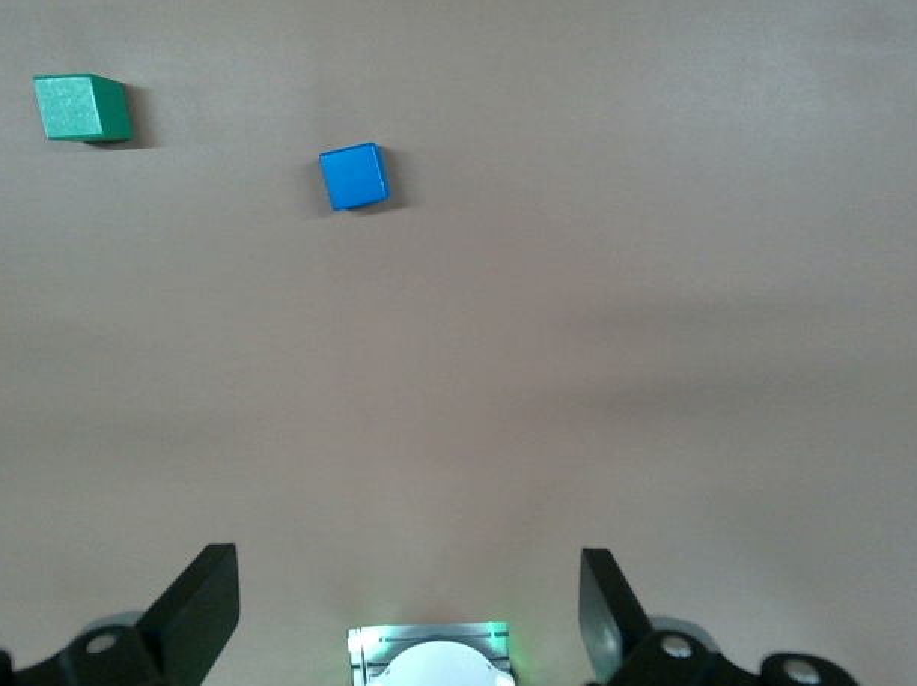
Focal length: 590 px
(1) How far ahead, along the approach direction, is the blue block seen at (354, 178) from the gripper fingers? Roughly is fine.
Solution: 37 centimetres more.
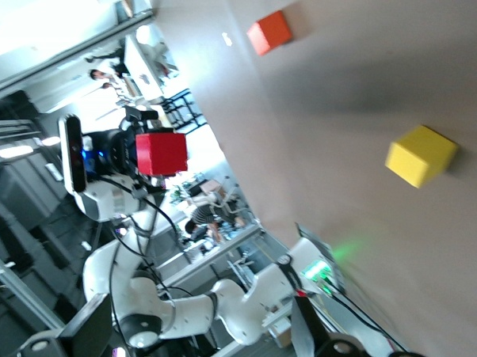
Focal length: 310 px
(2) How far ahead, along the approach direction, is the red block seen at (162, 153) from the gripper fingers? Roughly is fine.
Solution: 22 centimetres more.
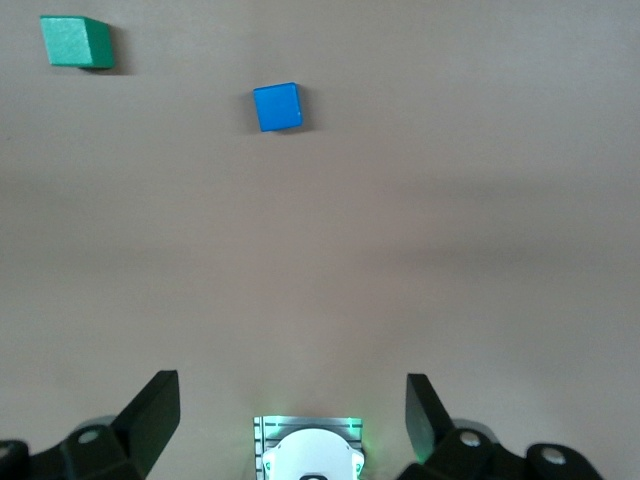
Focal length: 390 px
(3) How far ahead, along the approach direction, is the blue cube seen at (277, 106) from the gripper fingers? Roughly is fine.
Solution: 31 centimetres more.
